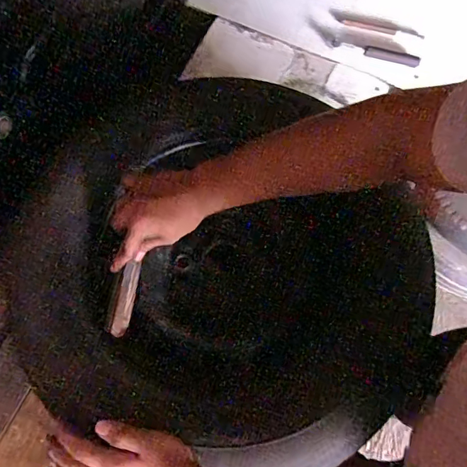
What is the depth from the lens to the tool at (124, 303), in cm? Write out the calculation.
Opposite edges: (133, 259), (116, 337)
Real span across the line of sight ≈ 9.9 cm
Span in pixels = √((133 - 116)² + (337 - 259)²) = 80 px
Focal length ≈ 450 px
Depth = focal length × real span / span in pixels = 450 × 9.9 / 80 = 55.7 cm
